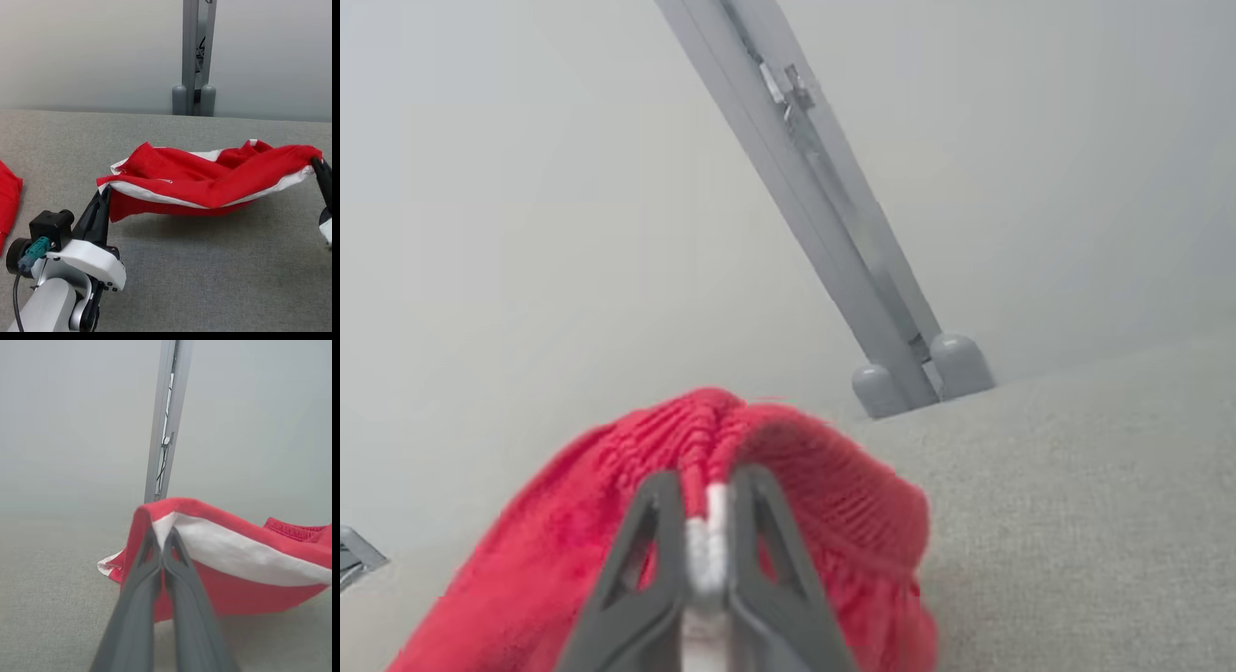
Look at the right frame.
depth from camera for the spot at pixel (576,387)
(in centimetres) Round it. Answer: It's 80 centimetres away.
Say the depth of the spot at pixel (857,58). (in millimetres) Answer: Maybe 533 millimetres.
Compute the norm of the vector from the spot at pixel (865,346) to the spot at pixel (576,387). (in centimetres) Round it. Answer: Around 32 centimetres, point to point.
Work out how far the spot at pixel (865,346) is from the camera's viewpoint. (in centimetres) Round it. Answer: 68 centimetres, roughly.
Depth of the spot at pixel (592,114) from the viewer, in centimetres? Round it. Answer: The spot at pixel (592,114) sits about 60 centimetres away.
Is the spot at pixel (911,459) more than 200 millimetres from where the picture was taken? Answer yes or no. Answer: Yes
